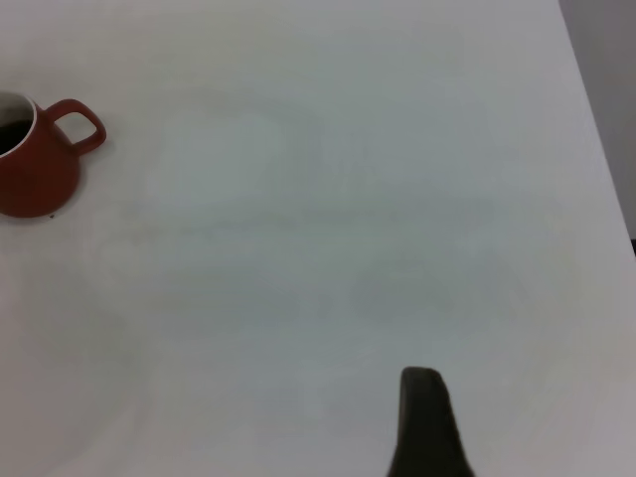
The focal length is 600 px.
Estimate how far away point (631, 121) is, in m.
0.86
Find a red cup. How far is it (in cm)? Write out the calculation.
Pixel: (36, 169)
Edges: (53, 104), (53, 212)
Apparent size = 212 - 104 = 108 px
True size ≈ 9.9 cm
Depth = focal length · true size / apparent size = 600 · 9.9 / 108 = 55.0 cm
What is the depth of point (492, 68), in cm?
64.6
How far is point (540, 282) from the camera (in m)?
0.52
